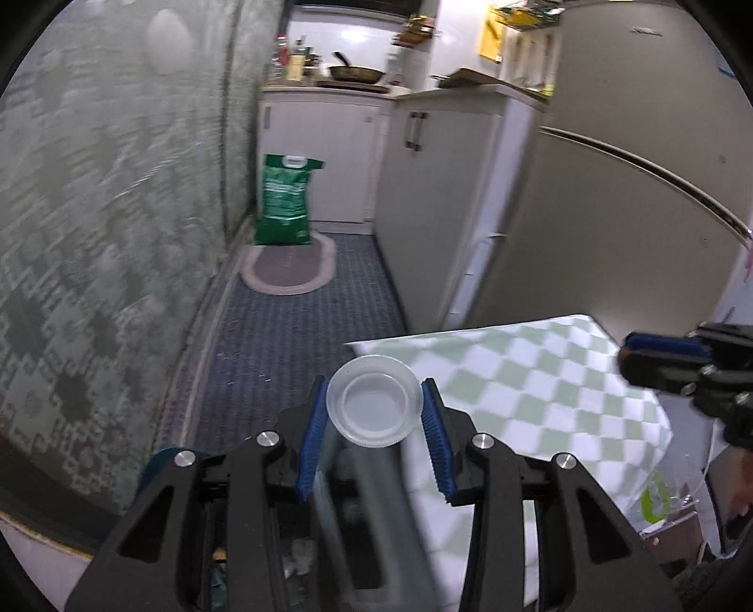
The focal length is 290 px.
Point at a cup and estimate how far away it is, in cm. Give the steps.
Location: (373, 407)
Edges: (348, 362), (401, 441)
Size in pixels = √((401 − 348)² + (441 − 362)²) = 95 px
Actual size ≈ 4.2 cm
Distance from the camera = focal length × actual size ÷ size in pixels = 290 × 4.2 ÷ 95 = 12.8 cm
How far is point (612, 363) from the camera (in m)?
0.241
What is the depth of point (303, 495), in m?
0.067
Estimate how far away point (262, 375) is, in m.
0.708
